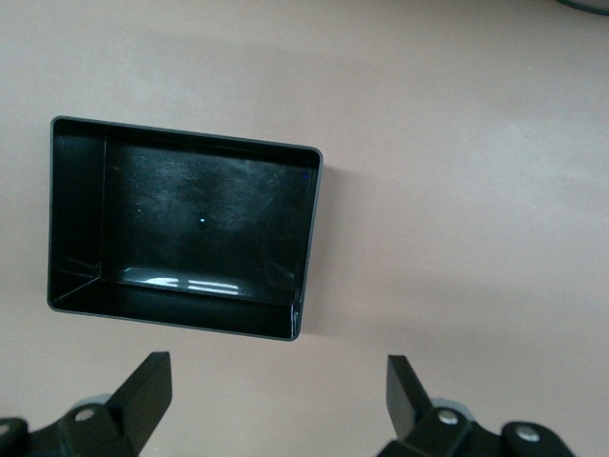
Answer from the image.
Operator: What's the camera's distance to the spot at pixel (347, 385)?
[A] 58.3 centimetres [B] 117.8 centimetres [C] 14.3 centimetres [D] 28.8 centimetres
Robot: A
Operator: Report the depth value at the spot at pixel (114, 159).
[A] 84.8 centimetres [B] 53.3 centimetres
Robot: B
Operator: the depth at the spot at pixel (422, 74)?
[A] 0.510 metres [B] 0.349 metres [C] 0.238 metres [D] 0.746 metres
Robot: A
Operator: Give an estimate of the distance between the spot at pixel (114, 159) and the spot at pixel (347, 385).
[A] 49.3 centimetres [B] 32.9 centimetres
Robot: A
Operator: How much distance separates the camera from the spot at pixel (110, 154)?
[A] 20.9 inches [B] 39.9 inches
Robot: A
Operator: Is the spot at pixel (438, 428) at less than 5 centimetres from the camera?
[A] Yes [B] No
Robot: B
